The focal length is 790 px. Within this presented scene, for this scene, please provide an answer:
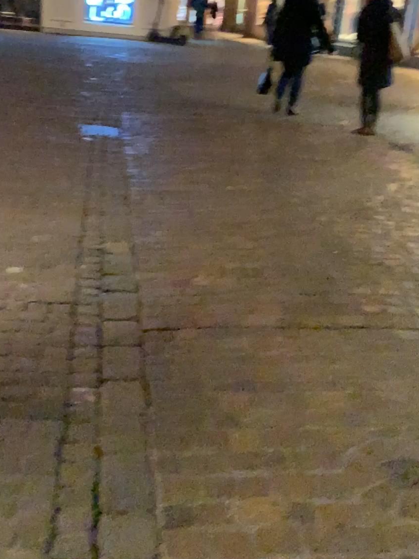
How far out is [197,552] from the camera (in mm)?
1929

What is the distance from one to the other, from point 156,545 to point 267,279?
1.96m

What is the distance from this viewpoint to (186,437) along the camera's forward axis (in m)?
2.40

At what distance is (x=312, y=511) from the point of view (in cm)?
211

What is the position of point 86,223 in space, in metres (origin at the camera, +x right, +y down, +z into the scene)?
(-0.69, -0.31, 4.35)

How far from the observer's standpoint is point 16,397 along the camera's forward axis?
8.28 ft

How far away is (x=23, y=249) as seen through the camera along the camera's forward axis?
3.83m

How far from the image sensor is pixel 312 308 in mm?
3451

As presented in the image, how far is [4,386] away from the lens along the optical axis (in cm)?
258

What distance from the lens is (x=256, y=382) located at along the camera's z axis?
276 centimetres

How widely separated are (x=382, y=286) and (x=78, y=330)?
155cm

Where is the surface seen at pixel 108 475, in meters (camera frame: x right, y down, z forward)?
(-0.28, 0.54, 2.19)

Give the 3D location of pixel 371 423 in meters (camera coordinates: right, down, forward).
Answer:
(0.52, 0.46, 2.57)

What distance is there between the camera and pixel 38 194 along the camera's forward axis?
4796mm
